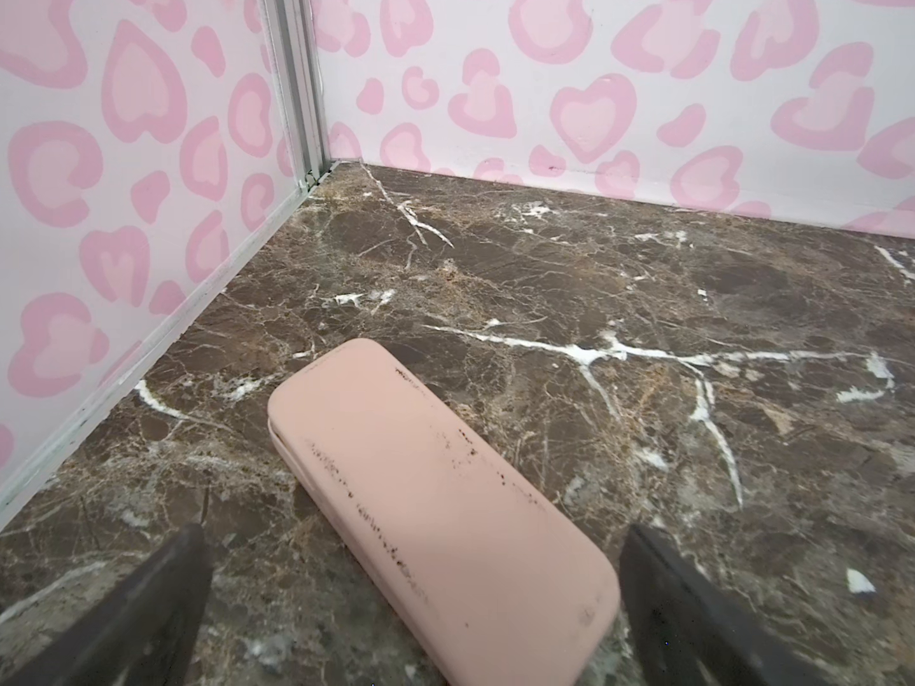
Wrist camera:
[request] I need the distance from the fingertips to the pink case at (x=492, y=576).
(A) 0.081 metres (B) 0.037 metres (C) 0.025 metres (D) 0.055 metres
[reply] A
